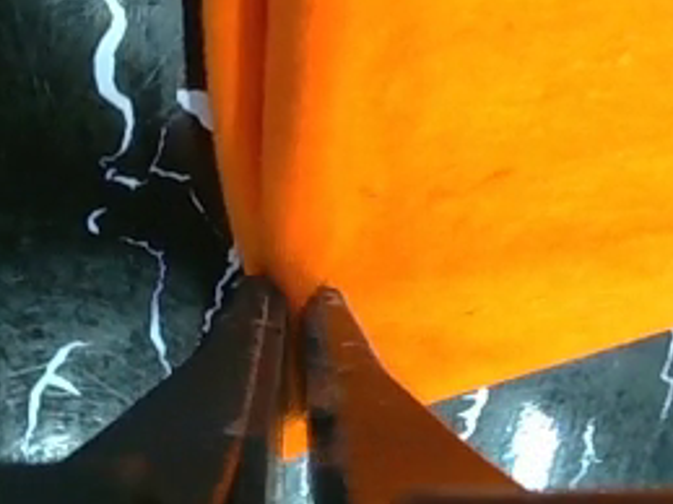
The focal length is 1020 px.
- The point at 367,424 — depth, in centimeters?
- It's roughly 9.4cm from the lens.
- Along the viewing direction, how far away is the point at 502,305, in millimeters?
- Estimated at 166mm.
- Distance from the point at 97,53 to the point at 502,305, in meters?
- Around 0.078m.
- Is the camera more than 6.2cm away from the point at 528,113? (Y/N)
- Y
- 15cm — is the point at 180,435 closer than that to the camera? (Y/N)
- Y
